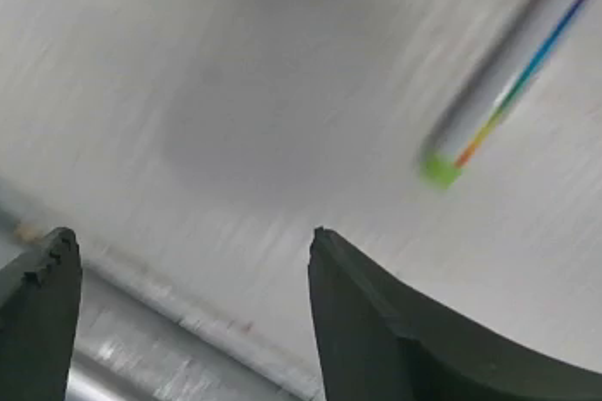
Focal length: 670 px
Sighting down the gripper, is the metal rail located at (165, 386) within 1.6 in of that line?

No

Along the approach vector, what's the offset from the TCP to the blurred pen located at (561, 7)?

5.5 cm

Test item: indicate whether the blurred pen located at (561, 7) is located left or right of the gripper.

Right

